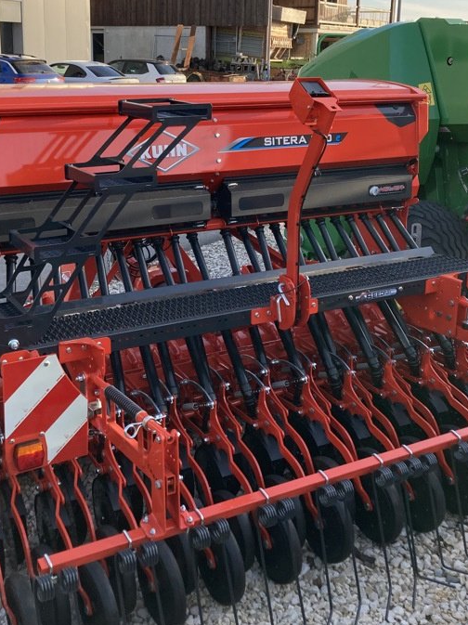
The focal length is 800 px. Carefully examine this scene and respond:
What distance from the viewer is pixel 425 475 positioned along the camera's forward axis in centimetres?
329

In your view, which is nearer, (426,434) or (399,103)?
(426,434)

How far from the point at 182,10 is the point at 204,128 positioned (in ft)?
83.1

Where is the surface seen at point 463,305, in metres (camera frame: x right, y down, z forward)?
(1.03, -0.03, 3.60)

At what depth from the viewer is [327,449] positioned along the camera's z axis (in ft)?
11.6

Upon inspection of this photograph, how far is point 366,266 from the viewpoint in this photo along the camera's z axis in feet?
12.4

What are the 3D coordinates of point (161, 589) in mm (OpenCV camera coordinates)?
(-247, 931, 2741)

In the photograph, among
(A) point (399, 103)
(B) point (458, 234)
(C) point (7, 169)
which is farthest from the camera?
(B) point (458, 234)

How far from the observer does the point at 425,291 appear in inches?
144

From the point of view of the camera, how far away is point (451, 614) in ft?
10.0

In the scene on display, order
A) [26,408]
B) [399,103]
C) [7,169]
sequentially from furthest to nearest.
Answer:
[399,103] > [7,169] > [26,408]

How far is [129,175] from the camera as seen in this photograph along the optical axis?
9.41 feet

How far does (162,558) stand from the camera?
2.70 meters

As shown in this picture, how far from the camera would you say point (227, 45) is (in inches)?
1073

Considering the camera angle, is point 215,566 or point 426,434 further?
point 426,434

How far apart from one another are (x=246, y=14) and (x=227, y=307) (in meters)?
24.8

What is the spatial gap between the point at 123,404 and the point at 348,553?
1176 mm

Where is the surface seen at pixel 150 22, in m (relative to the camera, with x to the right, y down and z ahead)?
(-2.96, -10.33, 27.93)

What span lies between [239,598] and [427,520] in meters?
0.90

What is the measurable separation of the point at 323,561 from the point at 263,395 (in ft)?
2.31

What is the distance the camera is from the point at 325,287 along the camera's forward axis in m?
3.46

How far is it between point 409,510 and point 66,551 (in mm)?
1526

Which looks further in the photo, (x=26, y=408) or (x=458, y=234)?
(x=458, y=234)
